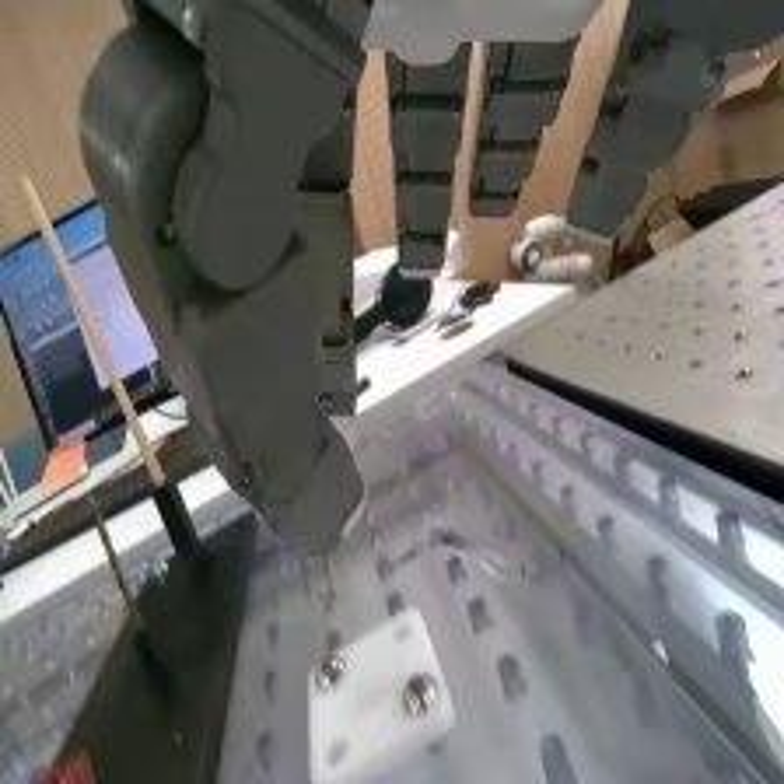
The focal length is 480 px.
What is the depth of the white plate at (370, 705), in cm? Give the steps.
Physical size ≈ 4.0 cm
Endpoints: (308, 742), (438, 666)
Apparent size = √((438 − 308)² + (742 − 666)²) = 151 px
Distance = focal length × physical size ÷ apparent size = 480 × 4.0 ÷ 151 = 12.7 cm
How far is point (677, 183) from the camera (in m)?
2.899
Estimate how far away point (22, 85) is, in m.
2.290
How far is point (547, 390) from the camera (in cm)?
30.3
